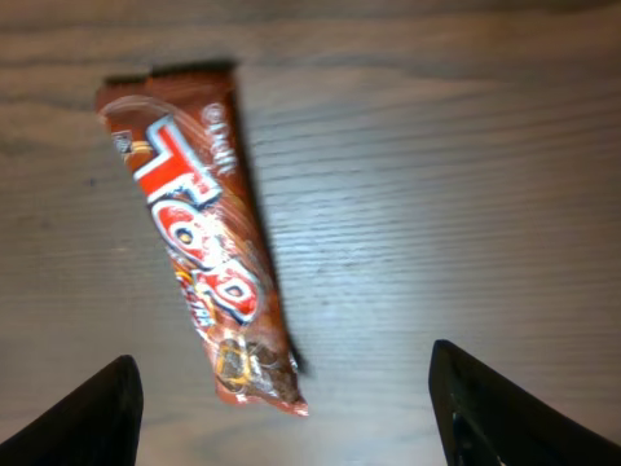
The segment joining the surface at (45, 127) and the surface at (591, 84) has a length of 20.0 centimetres.
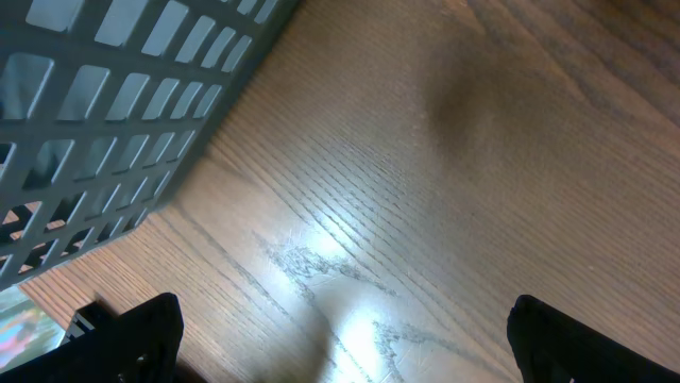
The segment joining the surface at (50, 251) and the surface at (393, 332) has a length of 23.2 centimetres.
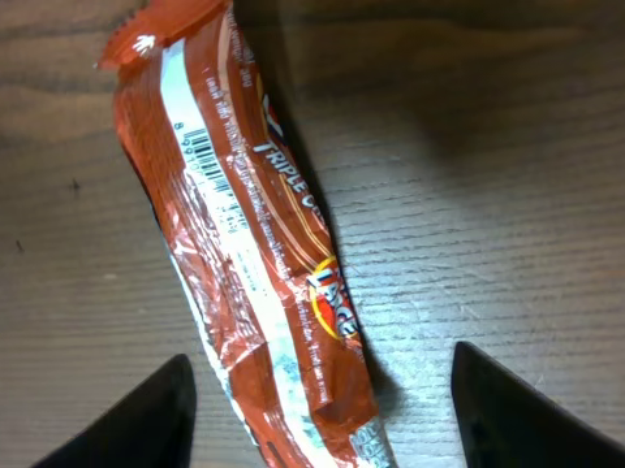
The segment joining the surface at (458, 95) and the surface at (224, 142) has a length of 6.7 centimetres.
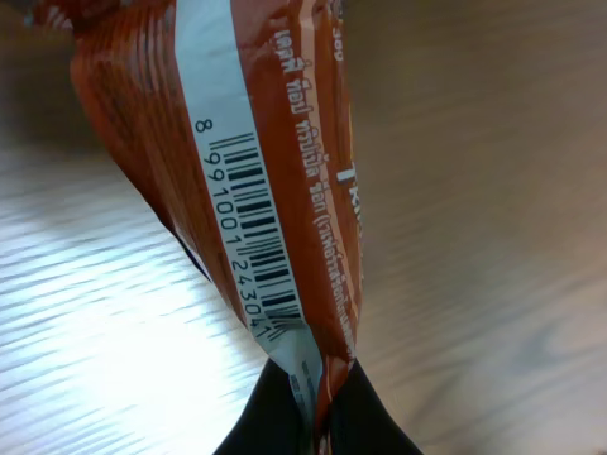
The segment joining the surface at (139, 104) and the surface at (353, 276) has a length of 4.4 centimetres.
